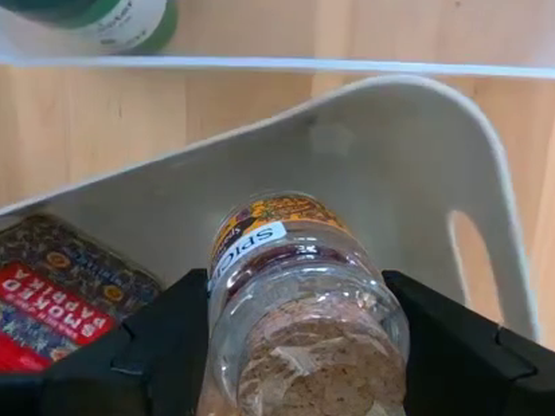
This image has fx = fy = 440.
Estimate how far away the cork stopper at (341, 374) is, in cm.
7.6
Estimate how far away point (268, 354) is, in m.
0.075
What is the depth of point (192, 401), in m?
0.083
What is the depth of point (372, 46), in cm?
15.9
